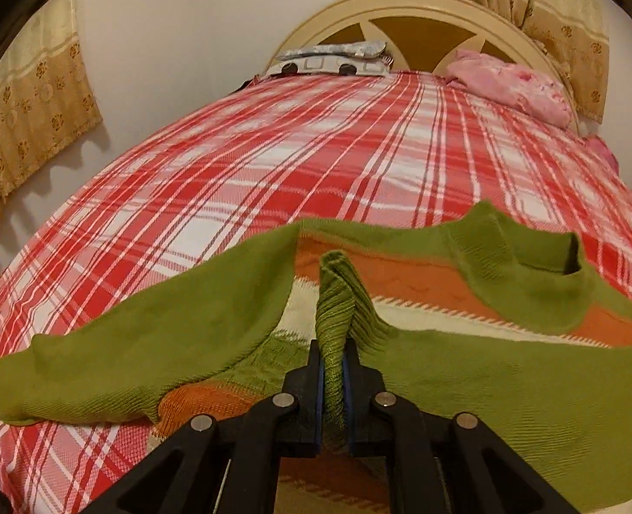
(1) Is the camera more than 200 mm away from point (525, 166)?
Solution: yes
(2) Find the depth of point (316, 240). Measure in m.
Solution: Maybe 0.182 m.
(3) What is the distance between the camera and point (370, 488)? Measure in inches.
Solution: Around 3.3 in.
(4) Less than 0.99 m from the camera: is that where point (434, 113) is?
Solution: yes
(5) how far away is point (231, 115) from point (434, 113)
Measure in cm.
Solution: Looks like 48.3 cm.
